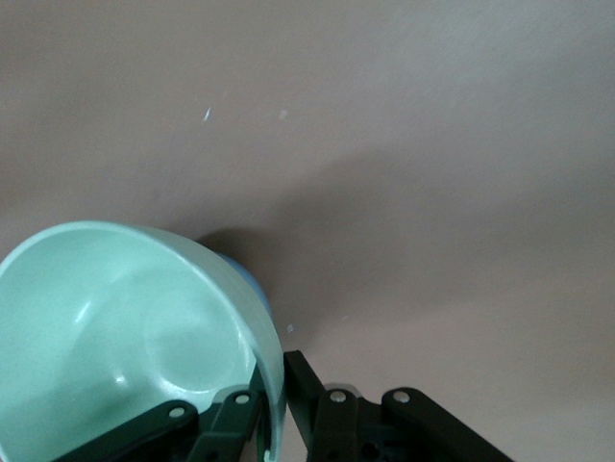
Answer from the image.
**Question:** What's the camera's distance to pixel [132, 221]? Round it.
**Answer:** 30cm

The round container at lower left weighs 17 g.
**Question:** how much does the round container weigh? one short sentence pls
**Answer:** The round container weighs 17 g.

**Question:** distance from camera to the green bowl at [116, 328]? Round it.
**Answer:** 17cm

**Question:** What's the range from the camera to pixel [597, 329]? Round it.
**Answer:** 27cm

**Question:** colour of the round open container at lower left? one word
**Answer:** Green

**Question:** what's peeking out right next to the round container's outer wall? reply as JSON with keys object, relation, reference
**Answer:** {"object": "blue item, mostly hidden", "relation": "next to", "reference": "round container"}

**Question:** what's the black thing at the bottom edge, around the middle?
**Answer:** gripper fingers

